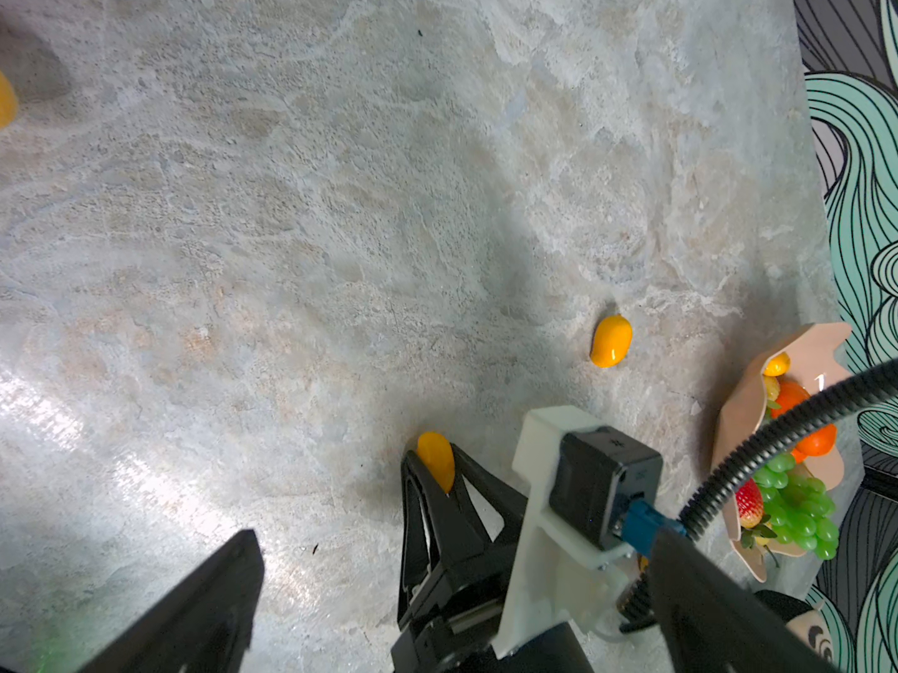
For the small yellow-orange oval fruit near x=612, y=334 to come late in a sideways sweep across the picture, which side should the sweep start on, right or left?
Answer: left
With the gripper at the image centre, which of its sides is less likely to bump the small yellow-orange oval fruit near x=612, y=334, right or left?
Answer: left
